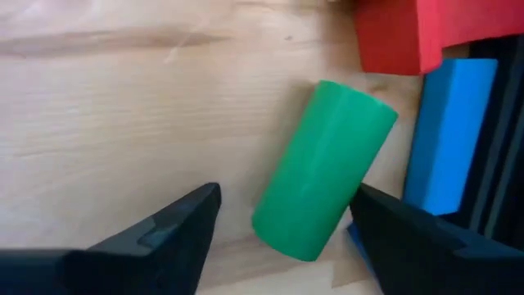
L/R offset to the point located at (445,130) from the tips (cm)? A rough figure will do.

Right by 6 cm.

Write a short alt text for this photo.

A green cylinder lies on a wooden surface near dark gripper fingers, with red and blue blocks at the right.

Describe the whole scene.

A close-up view shows a light wooden surface with a green piece lying between two dark gripper fingers. Red and blue pieces sit along the right side next to something black. The image is somewhat blurry.

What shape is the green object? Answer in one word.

Cylinder

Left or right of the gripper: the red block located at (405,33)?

Right.

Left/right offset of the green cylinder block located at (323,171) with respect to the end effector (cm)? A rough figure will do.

Right by 1 cm.

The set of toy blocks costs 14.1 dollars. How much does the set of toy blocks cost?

The set of toy blocks costs 14.1 dollars.

